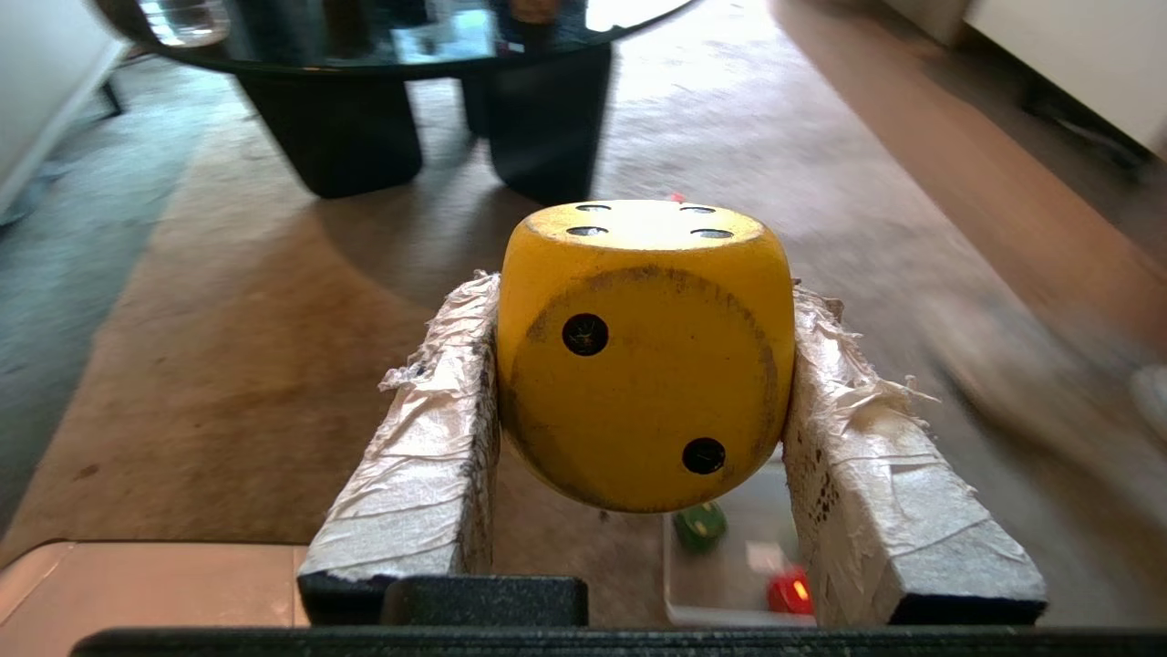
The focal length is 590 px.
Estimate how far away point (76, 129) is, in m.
1.325
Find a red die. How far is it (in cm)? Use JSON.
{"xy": [789, 592], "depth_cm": 67.6}
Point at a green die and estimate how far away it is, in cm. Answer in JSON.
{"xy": [699, 526], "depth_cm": 70.3}
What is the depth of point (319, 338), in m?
0.936
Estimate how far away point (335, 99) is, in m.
1.015
